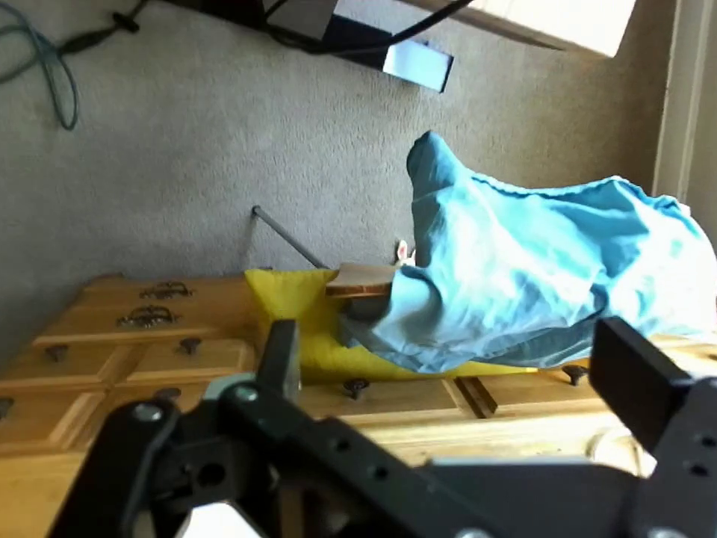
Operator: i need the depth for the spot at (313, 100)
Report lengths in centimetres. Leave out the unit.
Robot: 100.8
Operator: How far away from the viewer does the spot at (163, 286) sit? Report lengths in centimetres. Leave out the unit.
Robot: 104.5
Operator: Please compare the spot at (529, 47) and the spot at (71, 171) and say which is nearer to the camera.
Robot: spot at (71, 171)
